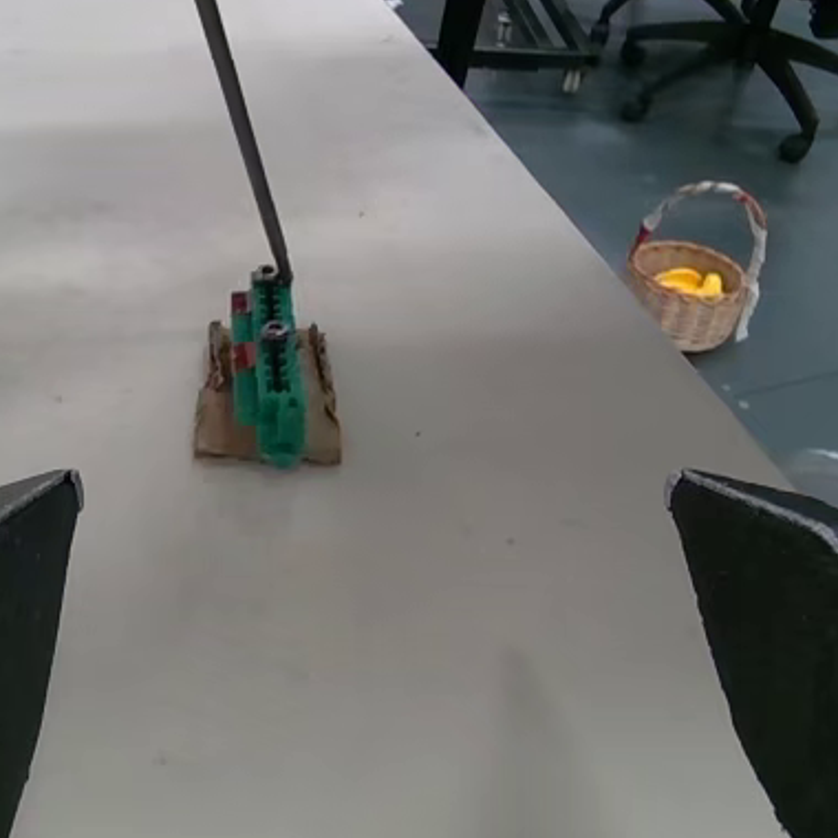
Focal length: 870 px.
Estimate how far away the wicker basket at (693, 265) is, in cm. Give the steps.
Physical size ≈ 18.6 cm
Opposite edges: (629, 255), (757, 275)
Size in the image = √((757 − 629)² + (275 − 255)²) = 130 px
Depth = focal length × physical size / size in the image = 870 × 18.6 / 130 = 124.5 cm
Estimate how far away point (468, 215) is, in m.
0.229
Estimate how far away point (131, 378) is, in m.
0.179
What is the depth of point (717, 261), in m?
1.333
